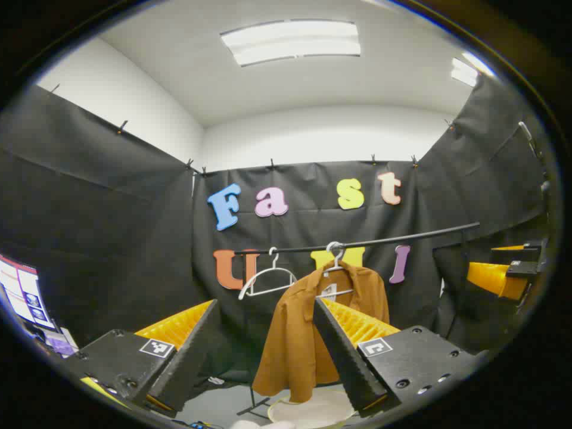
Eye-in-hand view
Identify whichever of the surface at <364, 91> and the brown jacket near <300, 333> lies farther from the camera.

The surface at <364, 91> is the more distant one.

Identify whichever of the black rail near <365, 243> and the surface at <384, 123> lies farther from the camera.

The surface at <384, 123> is the more distant one.

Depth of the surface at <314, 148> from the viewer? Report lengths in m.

Looks like 1.721m.

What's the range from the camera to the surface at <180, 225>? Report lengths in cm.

The surface at <180, 225> sits about 101.6cm away.

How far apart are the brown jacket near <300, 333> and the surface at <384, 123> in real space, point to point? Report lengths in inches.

Just about 90.6in.

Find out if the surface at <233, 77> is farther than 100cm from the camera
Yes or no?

yes

